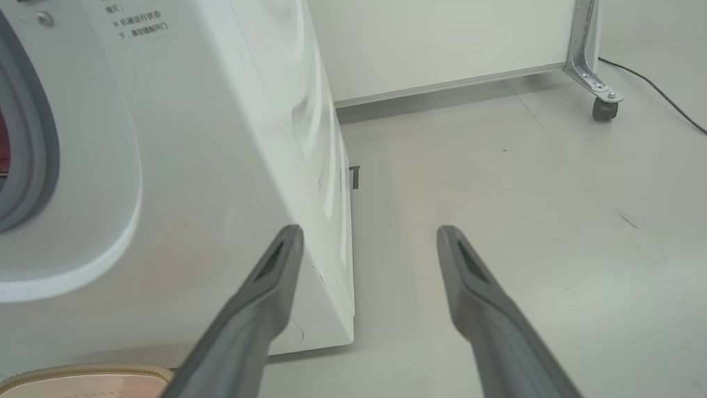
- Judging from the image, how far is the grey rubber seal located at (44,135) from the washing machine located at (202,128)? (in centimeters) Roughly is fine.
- 12 centimeters
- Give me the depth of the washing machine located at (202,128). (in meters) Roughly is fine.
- 0.23 meters
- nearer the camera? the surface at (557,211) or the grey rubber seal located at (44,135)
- The grey rubber seal located at (44,135)
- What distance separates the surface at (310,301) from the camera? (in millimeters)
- 369 millimeters
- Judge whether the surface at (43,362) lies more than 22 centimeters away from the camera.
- Yes
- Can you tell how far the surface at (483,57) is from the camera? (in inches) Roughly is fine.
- 32 inches
